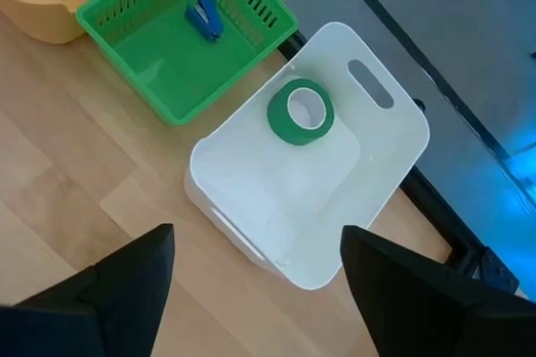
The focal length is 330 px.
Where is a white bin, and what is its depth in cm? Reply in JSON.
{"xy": [370, 163], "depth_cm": 34.2}
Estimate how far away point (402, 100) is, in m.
0.296
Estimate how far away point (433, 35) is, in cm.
165.5
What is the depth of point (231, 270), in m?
0.302
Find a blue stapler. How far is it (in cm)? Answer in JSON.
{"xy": [204, 18], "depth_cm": 30.9}
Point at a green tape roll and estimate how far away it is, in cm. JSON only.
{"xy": [301, 110], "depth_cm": 32.9}
